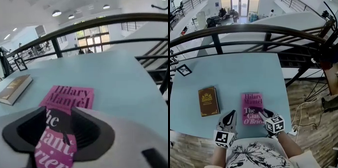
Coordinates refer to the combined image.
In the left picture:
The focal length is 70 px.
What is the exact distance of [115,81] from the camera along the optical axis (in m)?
0.300

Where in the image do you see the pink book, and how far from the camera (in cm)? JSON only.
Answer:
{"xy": [69, 97], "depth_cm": 23.3}

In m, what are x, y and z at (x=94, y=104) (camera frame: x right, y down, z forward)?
(0.034, 0.063, 0.238)

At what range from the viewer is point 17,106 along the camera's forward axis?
245 millimetres

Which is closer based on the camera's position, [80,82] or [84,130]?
[84,130]

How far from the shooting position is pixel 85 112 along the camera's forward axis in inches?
3.85

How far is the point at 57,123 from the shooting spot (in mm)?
172

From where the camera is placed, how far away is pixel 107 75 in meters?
0.340

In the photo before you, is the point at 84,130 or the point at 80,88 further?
the point at 80,88

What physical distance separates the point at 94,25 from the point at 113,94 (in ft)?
1.949

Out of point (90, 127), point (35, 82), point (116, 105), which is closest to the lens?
point (90, 127)

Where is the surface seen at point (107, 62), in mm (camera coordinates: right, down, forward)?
(141, -120, 433)

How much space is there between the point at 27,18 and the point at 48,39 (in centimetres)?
414.8

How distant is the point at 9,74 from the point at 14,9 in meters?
3.961

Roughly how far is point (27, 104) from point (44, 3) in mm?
5764

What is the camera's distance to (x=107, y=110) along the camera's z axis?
217 mm

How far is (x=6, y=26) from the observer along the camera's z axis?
4.359 ft

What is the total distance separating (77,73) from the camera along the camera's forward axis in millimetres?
395
